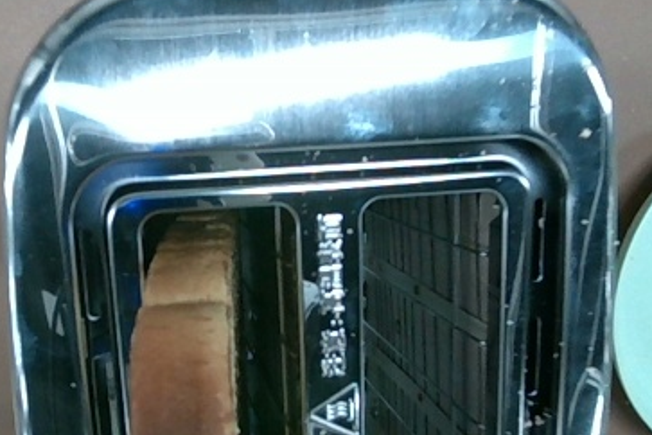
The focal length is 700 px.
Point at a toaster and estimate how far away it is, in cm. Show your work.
Pixel: (394, 123)
Edge pixels: (9, 293), (608, 316)
Size in pixels = √((608 − 9)² + (316 − 293)²) = 599 px
True size ≈ 14.8 cm
Depth = focal length × true size ÷ size in pixels = 700 × 14.8 ÷ 599 = 17.3 cm
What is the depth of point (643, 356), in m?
0.382
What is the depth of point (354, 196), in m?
0.162
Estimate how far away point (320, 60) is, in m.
0.155
